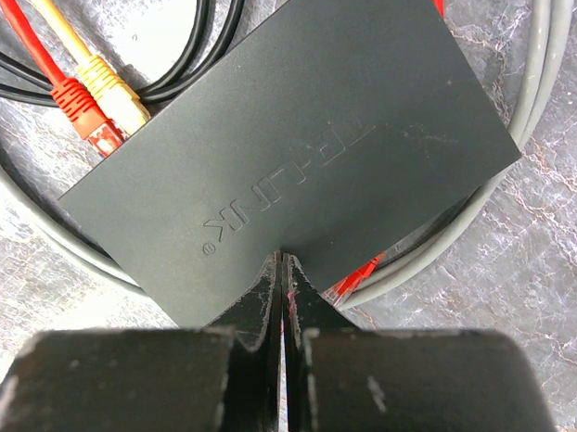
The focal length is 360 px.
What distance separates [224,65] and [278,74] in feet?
0.064

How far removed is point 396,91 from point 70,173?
0.151 meters

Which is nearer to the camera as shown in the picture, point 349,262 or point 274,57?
point 274,57

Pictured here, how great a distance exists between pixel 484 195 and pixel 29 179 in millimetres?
220

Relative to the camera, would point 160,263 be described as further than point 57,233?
No

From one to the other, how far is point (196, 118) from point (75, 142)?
7.2 cm

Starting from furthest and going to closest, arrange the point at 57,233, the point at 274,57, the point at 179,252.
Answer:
the point at 57,233 > the point at 179,252 > the point at 274,57

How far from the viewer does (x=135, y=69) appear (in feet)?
0.520

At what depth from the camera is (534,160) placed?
0.569ft

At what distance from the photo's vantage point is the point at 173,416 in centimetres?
3.0

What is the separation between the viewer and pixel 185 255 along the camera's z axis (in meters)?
0.152

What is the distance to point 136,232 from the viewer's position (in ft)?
0.488

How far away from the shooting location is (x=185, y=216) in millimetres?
147

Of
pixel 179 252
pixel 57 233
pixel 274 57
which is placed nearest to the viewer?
pixel 274 57

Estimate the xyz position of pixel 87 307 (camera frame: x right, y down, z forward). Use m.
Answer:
(-0.108, 0.049, 0.194)

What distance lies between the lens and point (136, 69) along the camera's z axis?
0.158 metres

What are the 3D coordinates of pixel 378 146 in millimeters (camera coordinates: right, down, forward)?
(34, -27, 137)

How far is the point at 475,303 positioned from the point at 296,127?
0.142 meters

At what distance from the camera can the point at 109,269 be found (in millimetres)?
185

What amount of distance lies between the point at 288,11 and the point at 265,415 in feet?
0.399

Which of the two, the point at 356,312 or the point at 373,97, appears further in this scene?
the point at 356,312

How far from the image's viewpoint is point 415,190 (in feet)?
0.468

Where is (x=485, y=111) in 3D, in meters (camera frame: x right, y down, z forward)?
(0.073, -0.039, 0.133)
